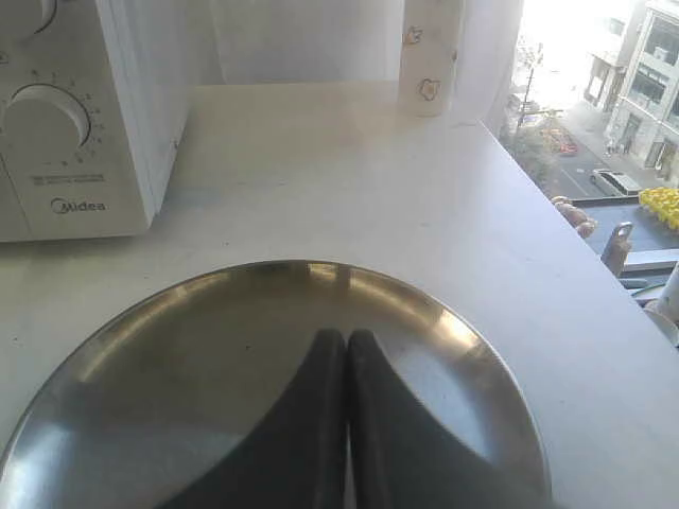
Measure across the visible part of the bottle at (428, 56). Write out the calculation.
Actual size ≈ 6.3 cm
Opposite edges: (401, 54), (456, 59)
Apparent size = √((456 − 401)² + (59 − 54)²) = 55 px
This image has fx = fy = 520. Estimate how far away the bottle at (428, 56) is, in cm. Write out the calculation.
Distance from the camera = focal length × actual size / apparent size = 520 × 6.3 / 55 = 59.6 cm
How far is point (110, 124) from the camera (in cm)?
35.0
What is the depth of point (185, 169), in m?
0.534
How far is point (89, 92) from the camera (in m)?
0.335
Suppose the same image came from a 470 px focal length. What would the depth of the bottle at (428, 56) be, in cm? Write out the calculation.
Distance from the camera = focal length × actual size / apparent size = 470 × 6.3 / 55 = 53.8 cm
